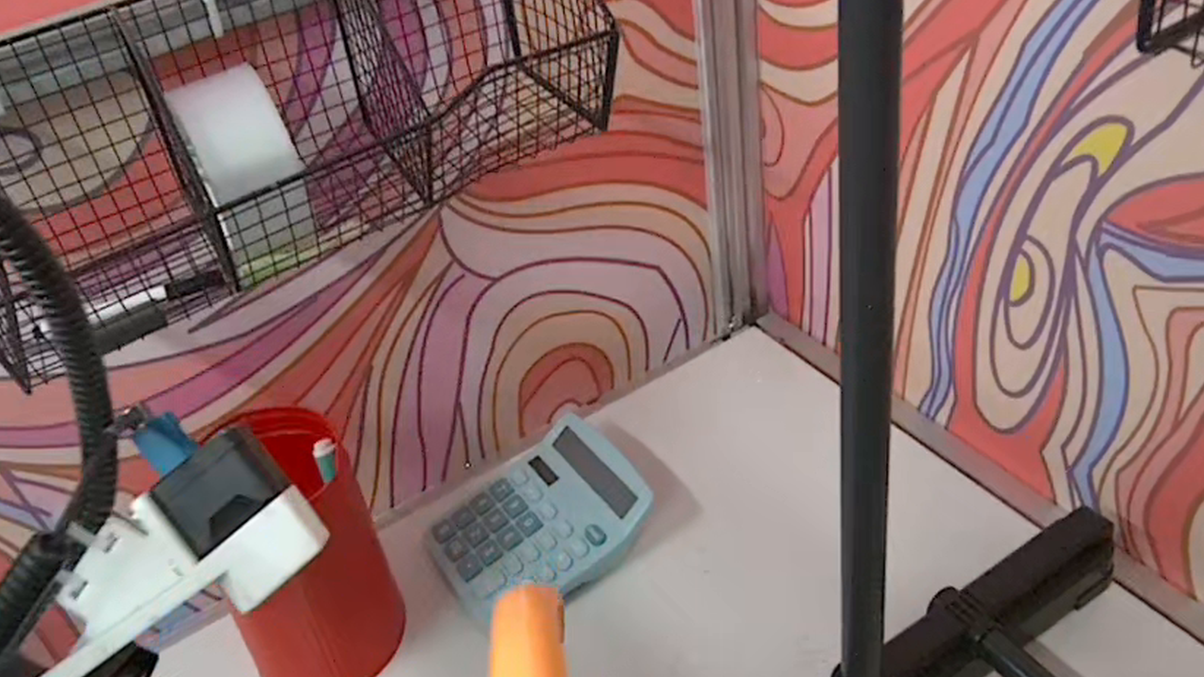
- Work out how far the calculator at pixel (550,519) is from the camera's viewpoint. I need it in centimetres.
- 70.4 cm, roughly.
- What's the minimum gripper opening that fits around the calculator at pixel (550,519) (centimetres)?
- 14.9 cm, roughly.
